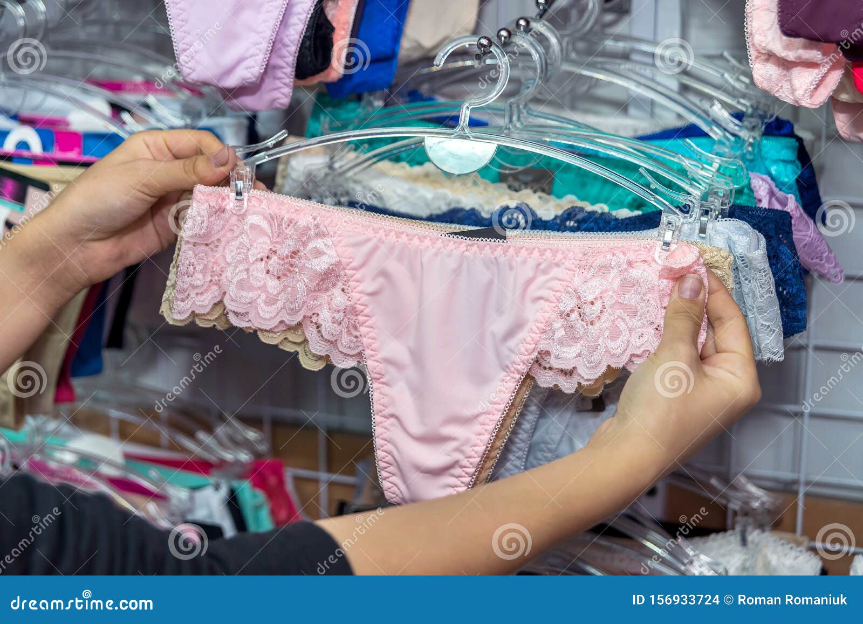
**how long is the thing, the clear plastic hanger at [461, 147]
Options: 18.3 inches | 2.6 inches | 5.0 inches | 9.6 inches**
9.6 inches

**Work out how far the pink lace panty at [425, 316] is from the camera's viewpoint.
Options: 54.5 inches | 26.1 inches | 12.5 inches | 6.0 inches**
26.1 inches

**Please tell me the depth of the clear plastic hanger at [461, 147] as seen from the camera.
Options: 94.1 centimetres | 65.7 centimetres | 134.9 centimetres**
65.7 centimetres

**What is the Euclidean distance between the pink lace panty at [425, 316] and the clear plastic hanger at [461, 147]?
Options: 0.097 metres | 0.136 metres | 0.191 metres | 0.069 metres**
0.097 metres

